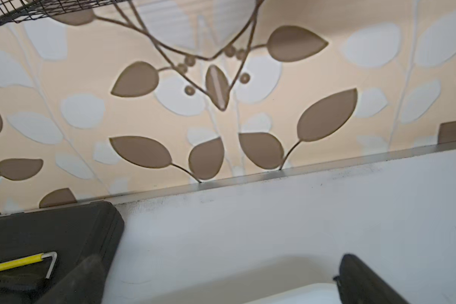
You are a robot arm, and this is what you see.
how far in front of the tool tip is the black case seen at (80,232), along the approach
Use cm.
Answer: 21.2 cm
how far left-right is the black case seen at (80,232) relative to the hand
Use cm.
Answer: Left 21.1 cm
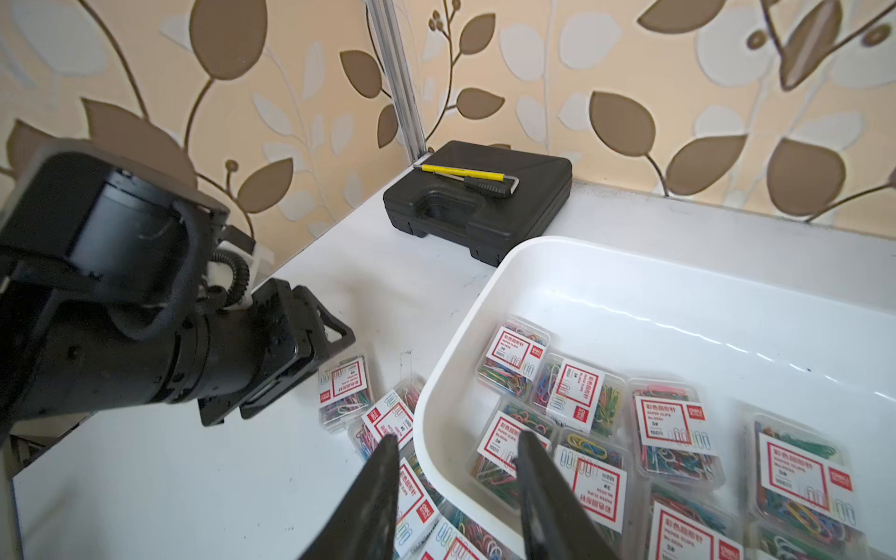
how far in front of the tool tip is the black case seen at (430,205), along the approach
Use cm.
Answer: 41.1 cm
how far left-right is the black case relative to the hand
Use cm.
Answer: Left 4.1 cm
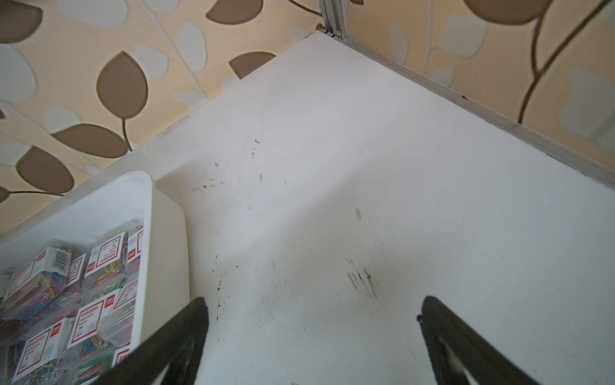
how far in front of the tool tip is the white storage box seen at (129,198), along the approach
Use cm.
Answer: 18.9 cm
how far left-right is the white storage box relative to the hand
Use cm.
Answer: Left 24.9 cm
